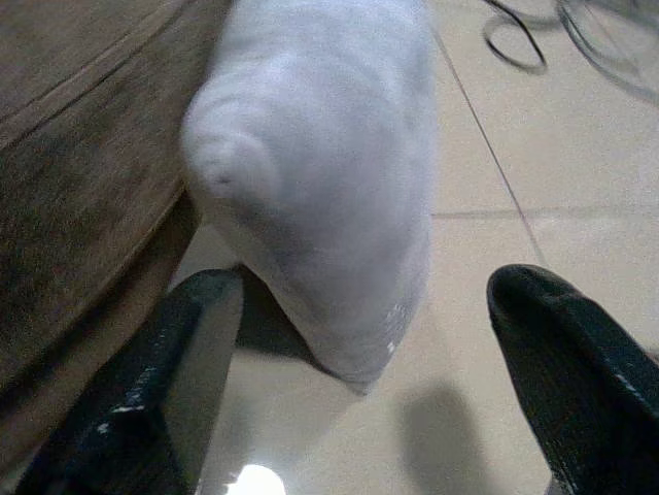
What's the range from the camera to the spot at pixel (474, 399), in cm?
~48.8cm
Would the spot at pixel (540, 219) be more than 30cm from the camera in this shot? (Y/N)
Y
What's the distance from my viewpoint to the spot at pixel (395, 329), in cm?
~40.3cm
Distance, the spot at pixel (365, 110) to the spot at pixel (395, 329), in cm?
~27.0cm
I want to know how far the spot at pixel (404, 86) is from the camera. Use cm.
~19.7cm
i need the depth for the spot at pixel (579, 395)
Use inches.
~2.7in
